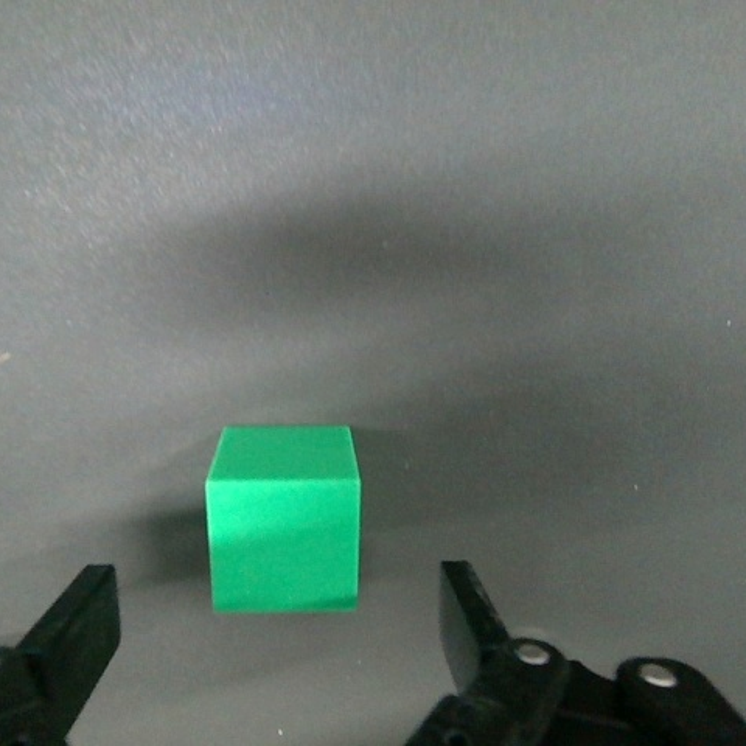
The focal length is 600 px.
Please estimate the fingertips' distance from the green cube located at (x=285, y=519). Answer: Estimated at 0.042 m.
